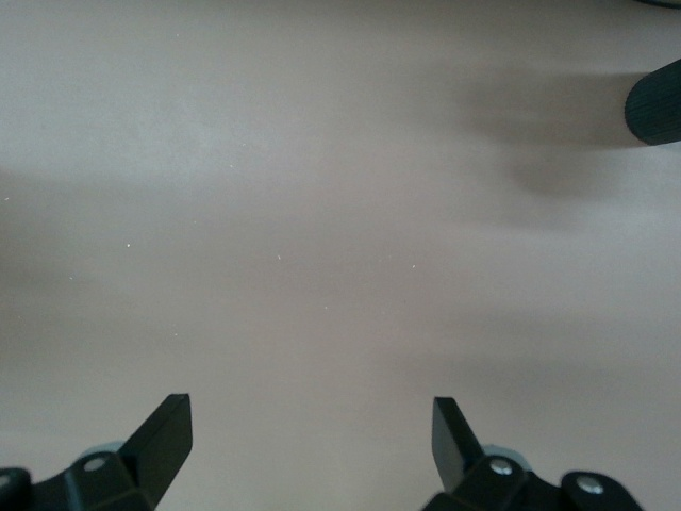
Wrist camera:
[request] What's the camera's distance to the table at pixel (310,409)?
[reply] Approximately 62.3 cm.
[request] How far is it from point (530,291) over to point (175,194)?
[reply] About 52.6 cm, straight-line.
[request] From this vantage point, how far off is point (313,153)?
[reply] Point (313,153) sits about 57.1 cm away.
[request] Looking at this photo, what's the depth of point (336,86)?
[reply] I'd estimate 55.7 cm.
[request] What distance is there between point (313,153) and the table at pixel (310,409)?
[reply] roughly 37.8 cm
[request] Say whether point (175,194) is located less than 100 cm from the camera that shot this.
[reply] Yes
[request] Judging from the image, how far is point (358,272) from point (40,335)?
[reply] It's about 49.4 cm.
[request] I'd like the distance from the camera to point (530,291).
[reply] The camera is 58.5 cm from point (530,291).
